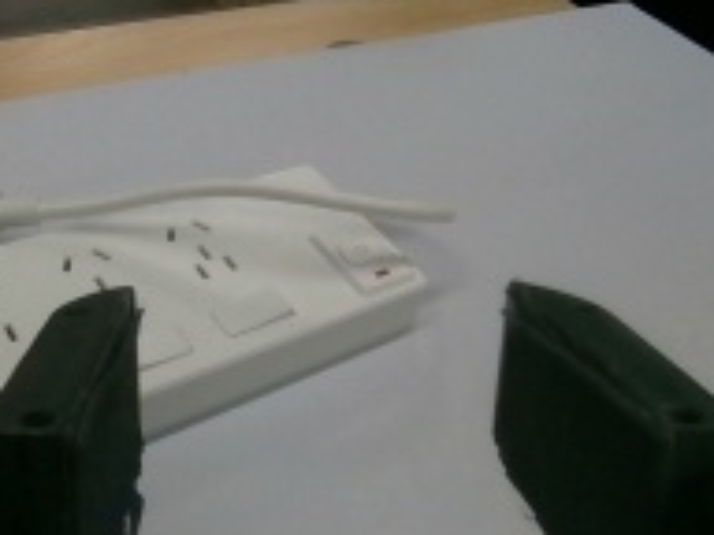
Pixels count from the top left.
Locate a white power strip with one point.

180,365

So how far away from us is the spot at pixel 273,529 in this picture? (in cm)

25.8

